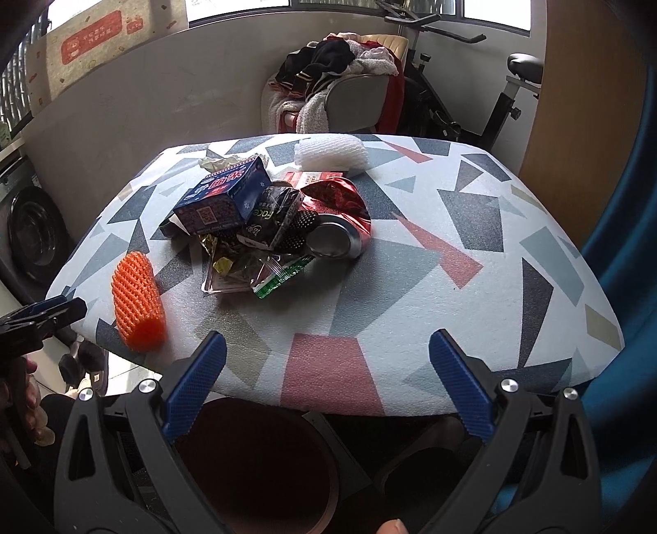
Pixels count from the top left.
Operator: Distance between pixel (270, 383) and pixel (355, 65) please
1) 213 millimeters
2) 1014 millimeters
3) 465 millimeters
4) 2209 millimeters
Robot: 2
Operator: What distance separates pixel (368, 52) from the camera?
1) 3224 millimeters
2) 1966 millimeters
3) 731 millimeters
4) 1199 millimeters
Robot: 3
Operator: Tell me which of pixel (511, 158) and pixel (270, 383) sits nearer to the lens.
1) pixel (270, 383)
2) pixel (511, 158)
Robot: 1
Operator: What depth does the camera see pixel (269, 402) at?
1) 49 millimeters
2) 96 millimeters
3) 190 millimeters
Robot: 3
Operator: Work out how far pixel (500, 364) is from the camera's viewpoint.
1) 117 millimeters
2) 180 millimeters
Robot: 2
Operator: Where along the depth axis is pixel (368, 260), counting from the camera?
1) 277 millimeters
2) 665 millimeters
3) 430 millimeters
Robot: 1
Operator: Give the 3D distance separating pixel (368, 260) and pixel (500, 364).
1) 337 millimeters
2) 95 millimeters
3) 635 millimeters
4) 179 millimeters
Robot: 4
